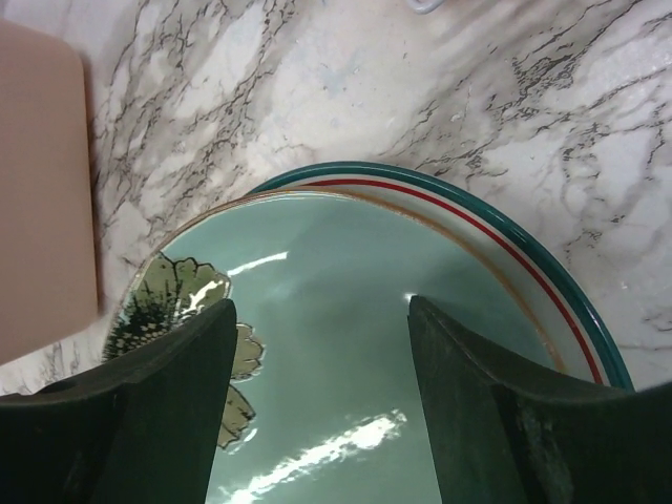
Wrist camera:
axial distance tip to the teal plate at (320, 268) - 2.0 cm.
